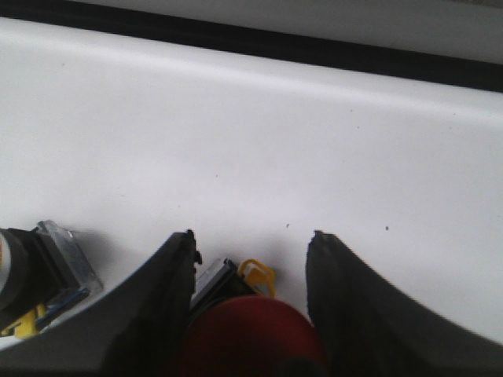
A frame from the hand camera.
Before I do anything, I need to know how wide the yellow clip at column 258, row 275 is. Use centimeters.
Width-wise, the yellow clip at column 258, row 275 comes in at 1.1 cm.
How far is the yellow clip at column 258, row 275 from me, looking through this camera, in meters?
The camera sees the yellow clip at column 258, row 275 at a depth of 0.167 m.
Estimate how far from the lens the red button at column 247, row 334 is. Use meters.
Measured from the camera, the red button at column 247, row 334 is 0.102 m away.
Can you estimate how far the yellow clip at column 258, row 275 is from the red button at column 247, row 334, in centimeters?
The yellow clip at column 258, row 275 lies at a distance from the red button at column 247, row 334 of about 6.6 cm.
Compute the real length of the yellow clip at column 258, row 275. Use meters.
Measured end to end, the yellow clip at column 258, row 275 is approximately 0.018 m.
